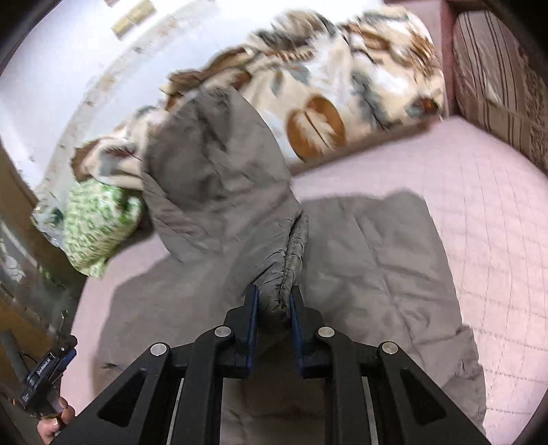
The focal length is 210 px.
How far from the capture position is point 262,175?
0.291m

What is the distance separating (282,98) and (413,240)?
1.119ft

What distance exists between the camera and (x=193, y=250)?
1.040ft

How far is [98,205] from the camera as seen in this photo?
0.389 metres

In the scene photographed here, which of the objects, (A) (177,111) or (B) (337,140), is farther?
(B) (337,140)

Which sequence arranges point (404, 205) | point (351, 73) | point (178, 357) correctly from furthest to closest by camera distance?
1. point (351, 73)
2. point (404, 205)
3. point (178, 357)

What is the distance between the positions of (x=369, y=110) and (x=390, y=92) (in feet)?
0.226

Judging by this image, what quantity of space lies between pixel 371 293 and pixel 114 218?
20.56 inches

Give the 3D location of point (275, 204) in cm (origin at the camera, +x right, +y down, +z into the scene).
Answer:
(0.7, -4.3, 28.7)

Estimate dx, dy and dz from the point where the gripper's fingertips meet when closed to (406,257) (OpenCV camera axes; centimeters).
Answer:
(10.8, -1.9, 1.5)

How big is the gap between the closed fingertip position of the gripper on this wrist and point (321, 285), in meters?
0.058

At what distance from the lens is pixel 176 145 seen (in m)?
0.317

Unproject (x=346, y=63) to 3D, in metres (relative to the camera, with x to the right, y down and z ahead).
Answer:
(0.144, -0.331, 0.282)

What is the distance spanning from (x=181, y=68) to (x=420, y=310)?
800 millimetres

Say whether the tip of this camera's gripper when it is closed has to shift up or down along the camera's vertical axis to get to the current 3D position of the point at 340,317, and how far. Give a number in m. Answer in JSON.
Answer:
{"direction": "down", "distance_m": 0.024}

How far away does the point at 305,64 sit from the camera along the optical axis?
0.319m

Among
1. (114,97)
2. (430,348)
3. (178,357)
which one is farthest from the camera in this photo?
(114,97)

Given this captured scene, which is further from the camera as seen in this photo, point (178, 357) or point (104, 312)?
point (104, 312)

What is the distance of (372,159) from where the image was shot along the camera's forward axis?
34.2 cm

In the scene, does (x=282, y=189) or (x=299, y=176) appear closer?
(x=282, y=189)

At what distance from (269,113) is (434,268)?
1.204 ft

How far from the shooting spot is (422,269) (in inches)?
5.18

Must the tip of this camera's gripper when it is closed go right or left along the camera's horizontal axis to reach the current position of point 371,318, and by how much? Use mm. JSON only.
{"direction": "right", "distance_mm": 71}

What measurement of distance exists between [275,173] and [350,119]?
0.574 feet

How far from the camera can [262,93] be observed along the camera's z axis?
13.62 inches

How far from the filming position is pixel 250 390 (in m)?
0.143

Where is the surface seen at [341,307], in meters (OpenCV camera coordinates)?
(0.054, 0.054, 0.148)
